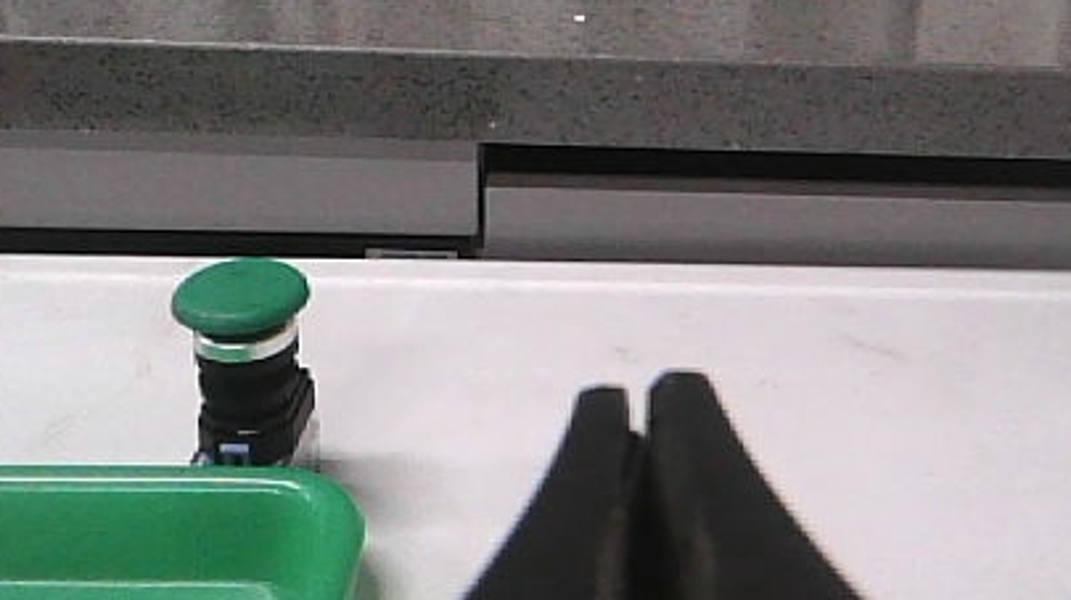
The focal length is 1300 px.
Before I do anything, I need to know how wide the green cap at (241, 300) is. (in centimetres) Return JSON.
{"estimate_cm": 3.8}
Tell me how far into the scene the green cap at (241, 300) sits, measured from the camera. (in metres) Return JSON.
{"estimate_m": 0.386}
